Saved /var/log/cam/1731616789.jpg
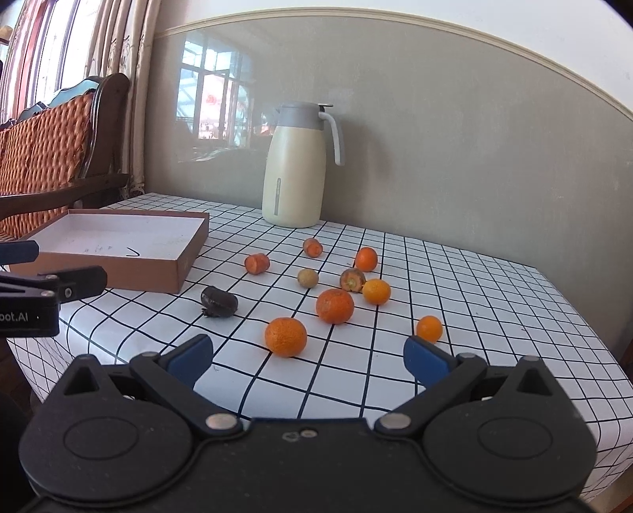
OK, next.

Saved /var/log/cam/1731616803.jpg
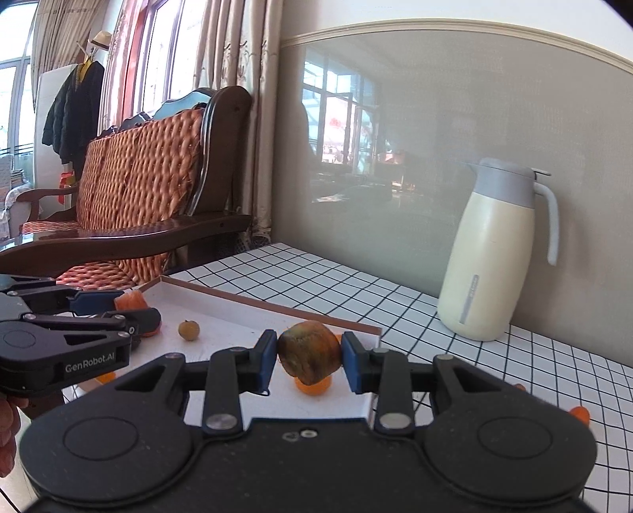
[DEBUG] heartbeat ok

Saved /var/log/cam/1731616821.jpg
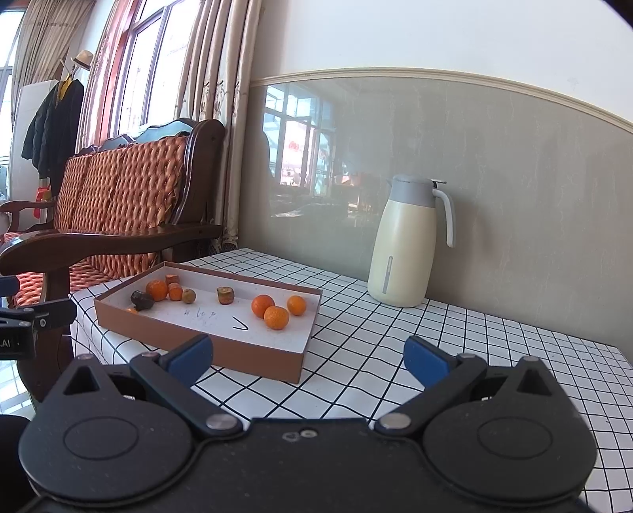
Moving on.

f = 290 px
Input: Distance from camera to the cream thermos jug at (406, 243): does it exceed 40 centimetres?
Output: Yes.
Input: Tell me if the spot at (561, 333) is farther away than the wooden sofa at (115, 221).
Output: No.
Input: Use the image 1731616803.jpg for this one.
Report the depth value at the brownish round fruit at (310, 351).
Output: Along the camera's viewing axis, the brownish round fruit at (310, 351) is 12.6 centimetres out.
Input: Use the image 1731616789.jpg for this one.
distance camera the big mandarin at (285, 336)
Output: The big mandarin at (285, 336) is at a depth of 26.6 centimetres.
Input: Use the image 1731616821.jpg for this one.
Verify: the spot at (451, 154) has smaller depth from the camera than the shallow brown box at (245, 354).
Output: No.
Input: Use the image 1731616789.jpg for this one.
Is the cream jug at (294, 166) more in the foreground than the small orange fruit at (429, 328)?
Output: No.
